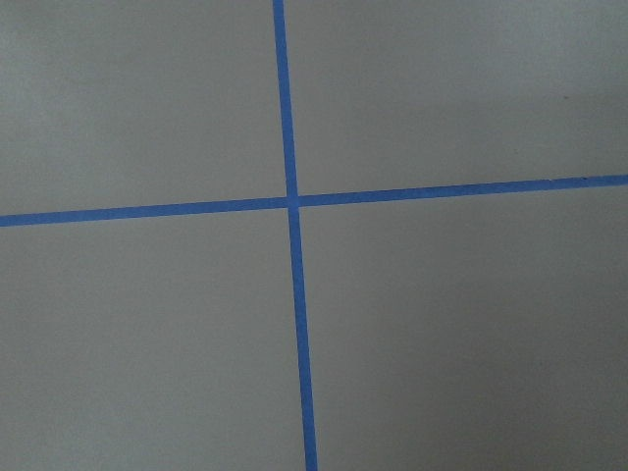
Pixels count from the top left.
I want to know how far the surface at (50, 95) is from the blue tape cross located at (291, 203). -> Somewhere around 23.9 cm.
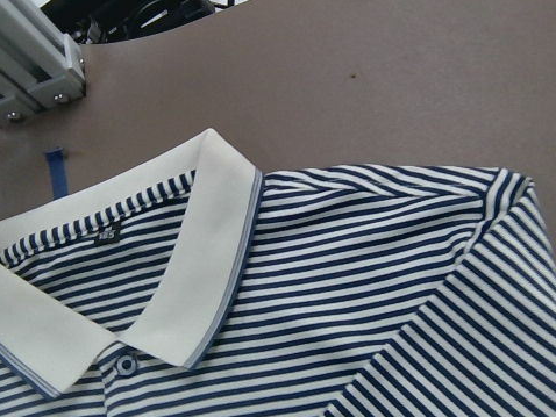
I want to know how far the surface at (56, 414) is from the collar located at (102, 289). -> Somewhere around 6.8 cm.
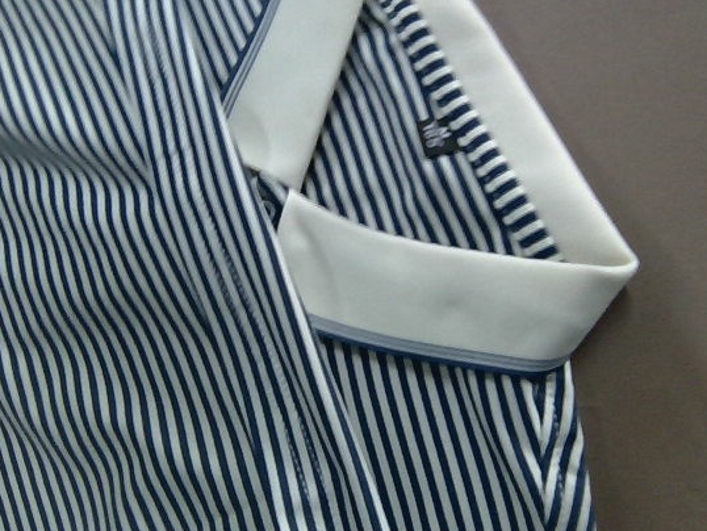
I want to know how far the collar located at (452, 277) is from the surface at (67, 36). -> Somewhere around 20.3 cm.
